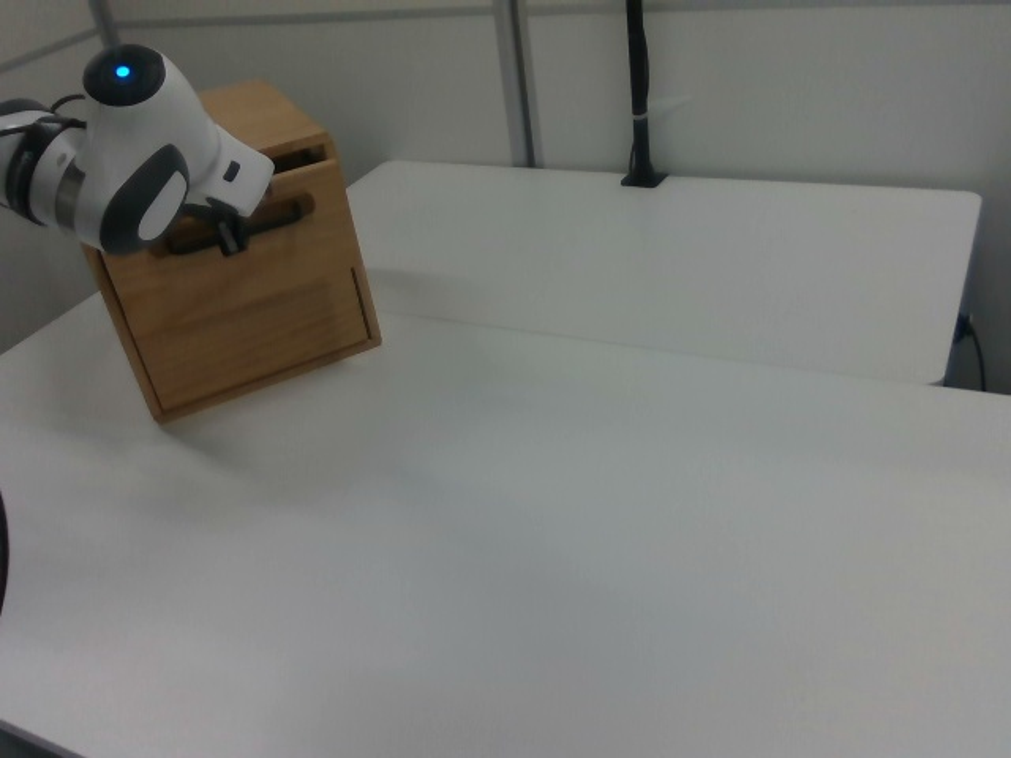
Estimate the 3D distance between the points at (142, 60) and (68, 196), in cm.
13.5
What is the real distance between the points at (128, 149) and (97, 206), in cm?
5.7
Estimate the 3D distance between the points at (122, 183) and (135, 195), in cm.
1.4
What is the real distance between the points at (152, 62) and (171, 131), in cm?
6.0
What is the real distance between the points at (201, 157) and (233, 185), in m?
0.04
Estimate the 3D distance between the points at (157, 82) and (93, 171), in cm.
9.5
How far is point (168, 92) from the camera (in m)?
0.84
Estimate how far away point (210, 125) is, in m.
0.94
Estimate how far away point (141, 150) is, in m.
0.84
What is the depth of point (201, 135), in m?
0.91
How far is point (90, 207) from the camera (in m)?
0.84
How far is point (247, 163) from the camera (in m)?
0.97
